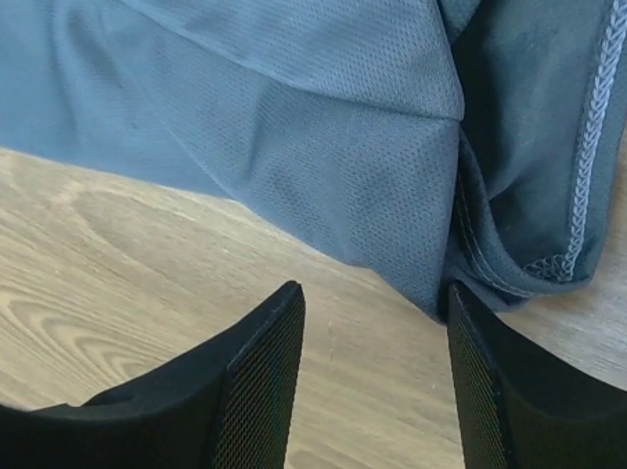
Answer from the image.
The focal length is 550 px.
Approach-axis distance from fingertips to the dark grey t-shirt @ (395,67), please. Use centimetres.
2.7
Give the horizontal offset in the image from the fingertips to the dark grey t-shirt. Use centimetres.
0.7 to the right
